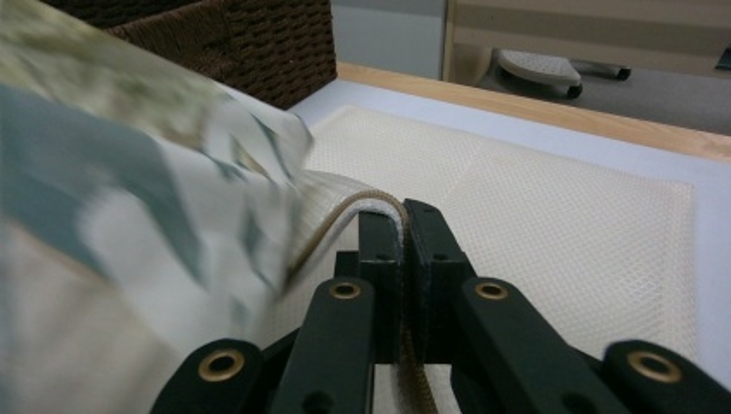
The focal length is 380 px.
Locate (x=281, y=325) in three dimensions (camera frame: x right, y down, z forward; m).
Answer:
(-0.043, 0.061, 0.194)

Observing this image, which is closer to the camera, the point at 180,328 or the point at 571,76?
the point at 180,328

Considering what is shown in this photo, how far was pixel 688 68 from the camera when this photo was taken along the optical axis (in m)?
1.037

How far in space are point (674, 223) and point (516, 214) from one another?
99 millimetres

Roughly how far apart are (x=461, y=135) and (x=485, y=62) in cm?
159.5

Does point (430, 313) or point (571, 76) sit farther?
point (571, 76)

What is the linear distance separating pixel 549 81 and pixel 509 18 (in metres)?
0.510

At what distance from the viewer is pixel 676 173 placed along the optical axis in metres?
0.280

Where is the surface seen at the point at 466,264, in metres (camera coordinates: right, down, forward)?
(0.021, 0.012, 0.078)

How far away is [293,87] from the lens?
1.272 feet

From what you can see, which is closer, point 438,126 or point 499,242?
point 499,242

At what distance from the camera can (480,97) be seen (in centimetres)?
41.9

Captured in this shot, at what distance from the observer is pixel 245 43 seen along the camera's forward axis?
321 millimetres

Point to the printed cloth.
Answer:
[106, 192]

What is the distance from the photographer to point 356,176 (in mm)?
294

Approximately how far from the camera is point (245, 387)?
5.2cm

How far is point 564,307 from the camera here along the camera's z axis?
19.8 cm

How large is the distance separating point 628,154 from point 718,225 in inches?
3.41
